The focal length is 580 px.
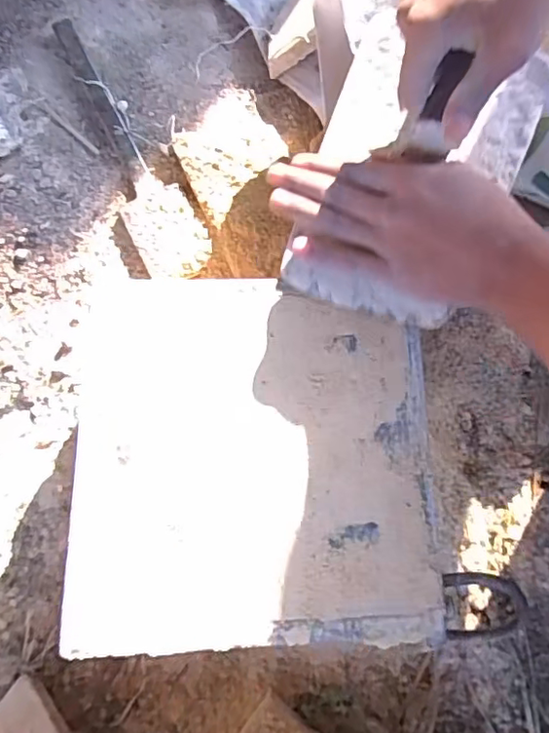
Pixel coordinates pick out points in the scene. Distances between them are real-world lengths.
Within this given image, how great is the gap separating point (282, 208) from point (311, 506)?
0.655ft

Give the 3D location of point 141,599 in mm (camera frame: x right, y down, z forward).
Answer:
(-77, 133, 378)

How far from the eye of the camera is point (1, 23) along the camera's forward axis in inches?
23.35

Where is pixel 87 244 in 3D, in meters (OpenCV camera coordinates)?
(-0.177, -0.120, 0.555)

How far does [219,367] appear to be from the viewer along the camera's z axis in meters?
0.401

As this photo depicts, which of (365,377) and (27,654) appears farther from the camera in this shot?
(27,654)

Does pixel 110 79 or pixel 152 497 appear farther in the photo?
pixel 110 79

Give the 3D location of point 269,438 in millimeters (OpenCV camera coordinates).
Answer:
(-2, 43, 394)

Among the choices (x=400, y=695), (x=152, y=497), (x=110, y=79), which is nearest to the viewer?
(x=152, y=497)

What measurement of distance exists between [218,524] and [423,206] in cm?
23.9

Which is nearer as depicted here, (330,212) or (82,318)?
(330,212)

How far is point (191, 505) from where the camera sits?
15.25 inches

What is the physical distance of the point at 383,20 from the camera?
15.63 inches

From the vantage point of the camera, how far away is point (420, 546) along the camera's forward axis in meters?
0.383

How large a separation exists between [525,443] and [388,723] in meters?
0.245

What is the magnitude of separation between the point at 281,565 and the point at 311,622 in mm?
35

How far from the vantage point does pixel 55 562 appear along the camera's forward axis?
1.696 feet

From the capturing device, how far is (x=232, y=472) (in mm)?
392

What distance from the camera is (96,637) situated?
0.374 m

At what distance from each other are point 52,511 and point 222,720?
0.683ft

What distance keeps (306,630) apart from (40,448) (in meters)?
0.280

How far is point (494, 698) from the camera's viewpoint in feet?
1.630

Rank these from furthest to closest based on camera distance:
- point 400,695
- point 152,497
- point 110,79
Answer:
point 110,79 > point 400,695 > point 152,497
